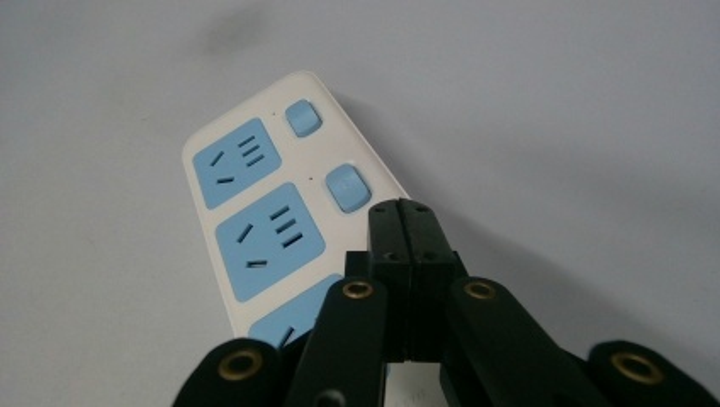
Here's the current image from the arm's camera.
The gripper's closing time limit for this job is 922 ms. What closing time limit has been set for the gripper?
922 ms

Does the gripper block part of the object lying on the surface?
Yes, the black gripper covers the lower right part of it.

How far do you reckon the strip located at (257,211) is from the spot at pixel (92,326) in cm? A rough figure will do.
11 centimeters

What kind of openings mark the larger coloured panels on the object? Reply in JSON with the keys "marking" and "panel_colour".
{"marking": "narrow dark slots", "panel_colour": "blue"}

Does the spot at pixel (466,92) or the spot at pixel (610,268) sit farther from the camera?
the spot at pixel (466,92)

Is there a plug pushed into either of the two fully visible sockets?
No, both of those sockets are empty.

